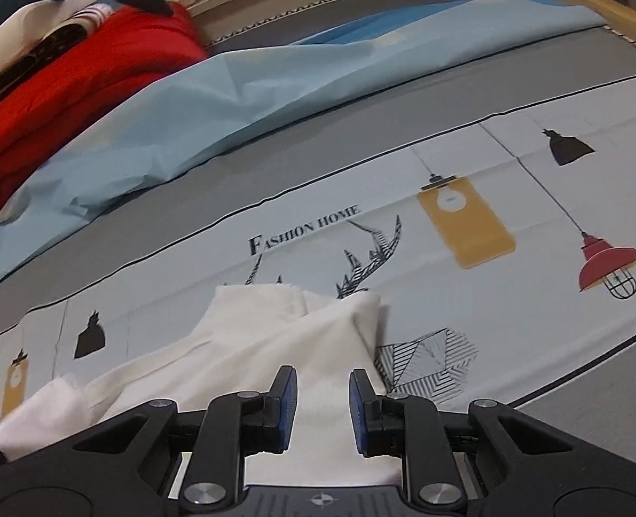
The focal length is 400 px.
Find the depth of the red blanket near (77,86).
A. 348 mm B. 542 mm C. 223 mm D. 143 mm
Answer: B.
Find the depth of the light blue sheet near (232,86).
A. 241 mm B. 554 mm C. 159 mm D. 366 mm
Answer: B.
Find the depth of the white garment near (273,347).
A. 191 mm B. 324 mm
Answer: B.
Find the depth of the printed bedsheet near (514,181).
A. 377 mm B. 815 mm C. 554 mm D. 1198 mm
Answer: A.
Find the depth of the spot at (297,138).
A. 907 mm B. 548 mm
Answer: B.
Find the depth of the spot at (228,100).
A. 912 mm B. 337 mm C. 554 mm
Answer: C.
